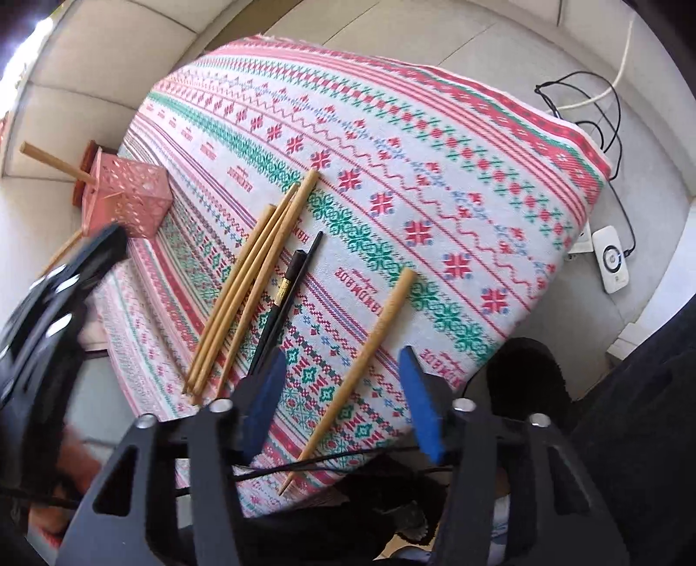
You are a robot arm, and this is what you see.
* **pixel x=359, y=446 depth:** 6.6 inches
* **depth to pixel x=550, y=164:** 4.3 inches
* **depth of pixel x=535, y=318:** 12.7 inches
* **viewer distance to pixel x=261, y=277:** 7.6 inches
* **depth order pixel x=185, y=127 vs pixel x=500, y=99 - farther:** pixel x=185, y=127
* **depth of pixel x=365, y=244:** 6.3 inches
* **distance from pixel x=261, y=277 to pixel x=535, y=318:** 14.8 inches
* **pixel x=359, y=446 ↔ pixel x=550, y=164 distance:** 8.8 inches
